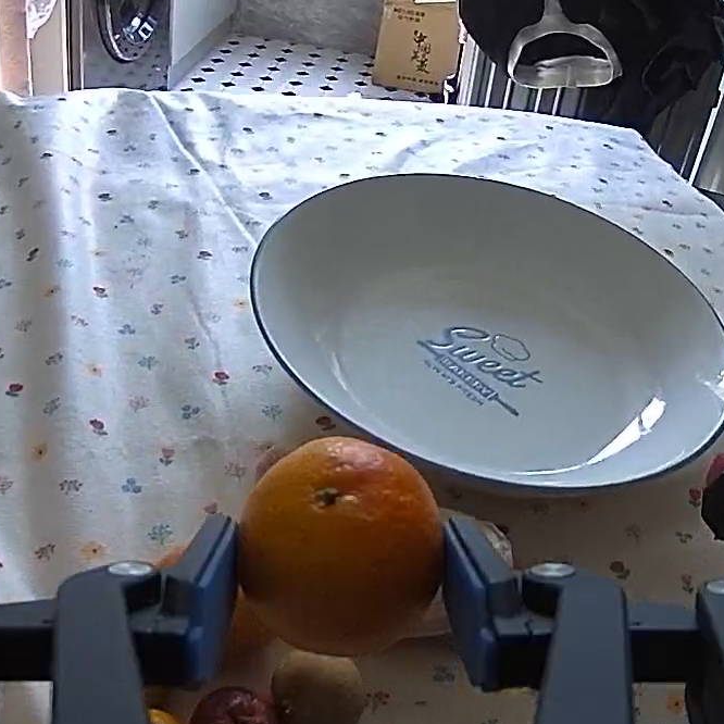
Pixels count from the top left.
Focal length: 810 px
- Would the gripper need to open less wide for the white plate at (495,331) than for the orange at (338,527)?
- No
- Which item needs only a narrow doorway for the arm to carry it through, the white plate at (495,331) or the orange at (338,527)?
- The orange
